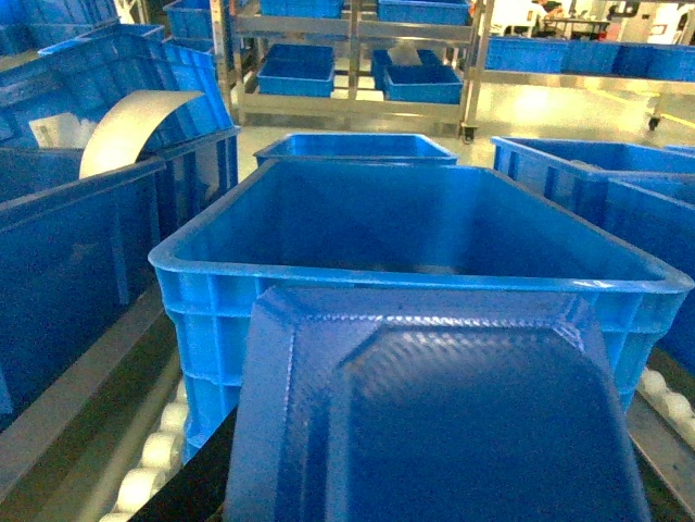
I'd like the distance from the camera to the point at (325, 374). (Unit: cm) 7.4 centimeters
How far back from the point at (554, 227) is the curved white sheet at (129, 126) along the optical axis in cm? 15.0 centimeters
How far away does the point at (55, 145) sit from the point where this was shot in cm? 62.7 centimeters
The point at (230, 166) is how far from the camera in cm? 96.7 centimeters
